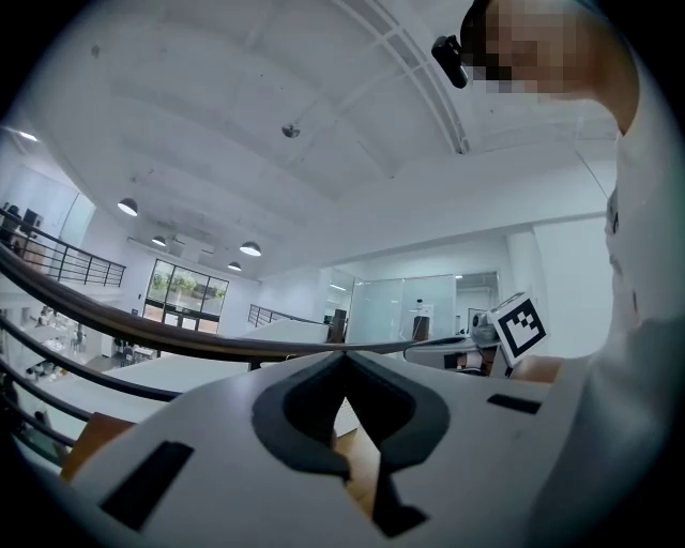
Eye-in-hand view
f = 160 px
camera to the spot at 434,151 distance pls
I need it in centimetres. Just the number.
190
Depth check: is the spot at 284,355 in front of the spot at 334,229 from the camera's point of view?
yes
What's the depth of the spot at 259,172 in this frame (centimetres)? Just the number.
280
